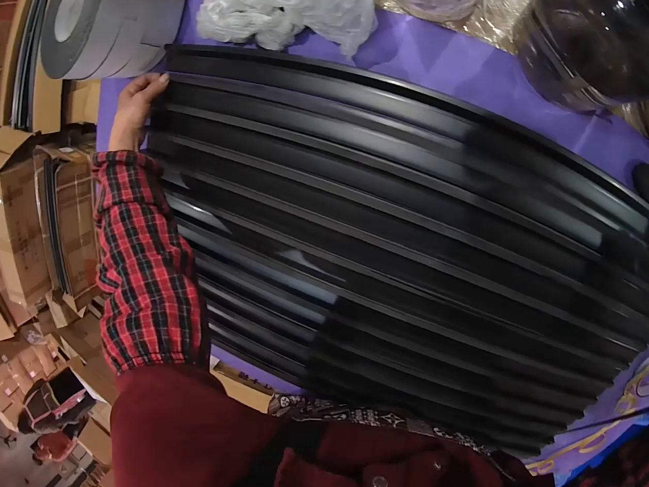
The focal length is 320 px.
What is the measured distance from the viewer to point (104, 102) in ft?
1.37

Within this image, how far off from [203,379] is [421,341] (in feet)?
0.85

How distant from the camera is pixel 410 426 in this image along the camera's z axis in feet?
0.78

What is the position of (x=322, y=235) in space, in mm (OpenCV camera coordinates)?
(-2, -9, 363)

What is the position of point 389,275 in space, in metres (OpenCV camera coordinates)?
(0.074, 0.036, 0.352)

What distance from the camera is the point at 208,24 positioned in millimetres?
239

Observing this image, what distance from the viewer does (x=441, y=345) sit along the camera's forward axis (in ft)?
1.18

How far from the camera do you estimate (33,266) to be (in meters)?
1.22

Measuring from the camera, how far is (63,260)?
1.28 m

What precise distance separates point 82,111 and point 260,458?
5.617 ft

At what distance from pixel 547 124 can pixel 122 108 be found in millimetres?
486

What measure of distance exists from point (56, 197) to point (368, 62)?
58.15 inches

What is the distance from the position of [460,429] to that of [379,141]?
1.398ft

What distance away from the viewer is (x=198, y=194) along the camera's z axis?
1.316 ft

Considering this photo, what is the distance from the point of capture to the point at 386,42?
0.27 meters

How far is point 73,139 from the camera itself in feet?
4.11

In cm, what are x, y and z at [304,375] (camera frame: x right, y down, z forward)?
(-3.2, 21.1, 47.6)

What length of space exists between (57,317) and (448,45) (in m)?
2.66
